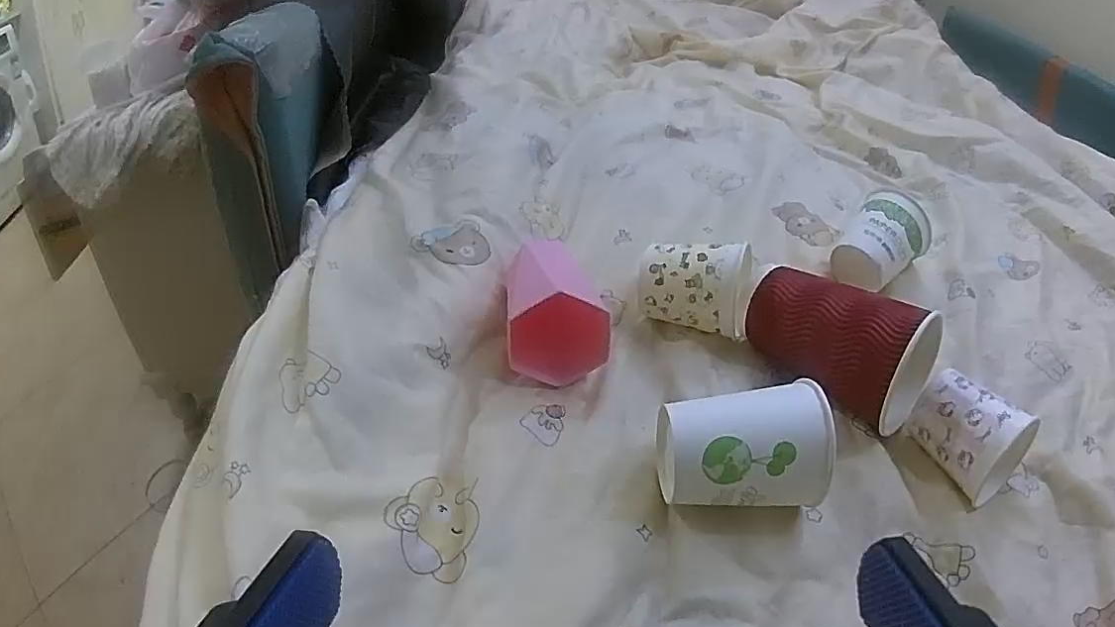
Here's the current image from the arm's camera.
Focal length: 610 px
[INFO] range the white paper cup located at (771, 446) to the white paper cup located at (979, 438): 14.0 centimetres
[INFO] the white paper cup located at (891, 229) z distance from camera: 45.1 centimetres
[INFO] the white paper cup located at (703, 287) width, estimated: 7.5 centimetres
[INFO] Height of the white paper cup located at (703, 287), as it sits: 5.9 centimetres
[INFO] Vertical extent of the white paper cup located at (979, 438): 5.8 centimetres
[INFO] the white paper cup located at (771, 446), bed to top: 6.0 centimetres
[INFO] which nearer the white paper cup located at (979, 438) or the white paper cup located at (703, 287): The white paper cup located at (979, 438)
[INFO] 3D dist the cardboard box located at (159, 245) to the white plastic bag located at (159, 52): 26.8 centimetres
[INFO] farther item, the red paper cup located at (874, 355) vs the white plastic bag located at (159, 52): The white plastic bag
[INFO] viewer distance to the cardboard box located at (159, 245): 64.6 centimetres
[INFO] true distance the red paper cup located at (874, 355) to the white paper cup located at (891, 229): 17.8 centimetres
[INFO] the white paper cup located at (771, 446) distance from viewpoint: 28.5 centimetres
